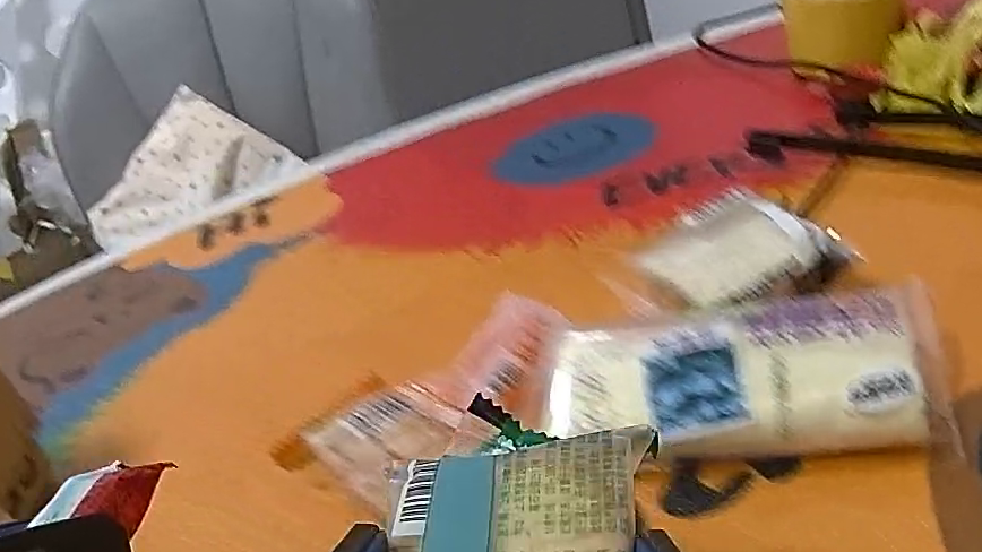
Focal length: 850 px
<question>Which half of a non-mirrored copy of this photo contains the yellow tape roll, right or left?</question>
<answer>Right.</answer>
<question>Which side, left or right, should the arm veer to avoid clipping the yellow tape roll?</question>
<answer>Left.</answer>
